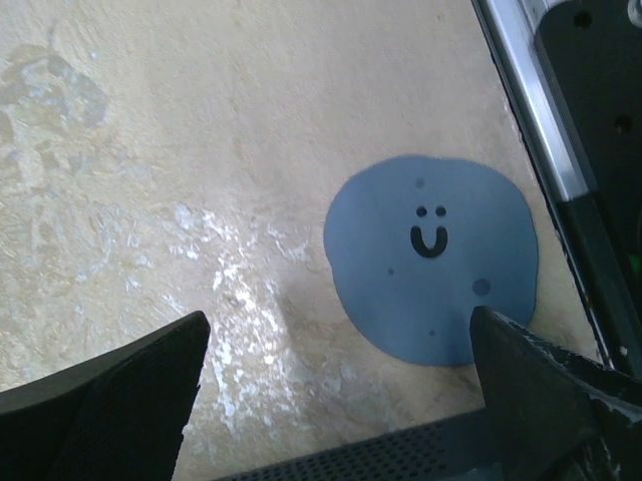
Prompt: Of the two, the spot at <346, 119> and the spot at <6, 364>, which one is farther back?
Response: the spot at <6, 364>

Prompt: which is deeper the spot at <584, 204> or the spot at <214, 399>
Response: the spot at <214, 399>

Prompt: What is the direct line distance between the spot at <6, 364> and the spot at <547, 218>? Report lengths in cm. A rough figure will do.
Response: 25 cm

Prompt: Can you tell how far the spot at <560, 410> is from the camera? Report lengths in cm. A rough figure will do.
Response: 8 cm

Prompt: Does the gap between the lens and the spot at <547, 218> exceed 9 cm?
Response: yes

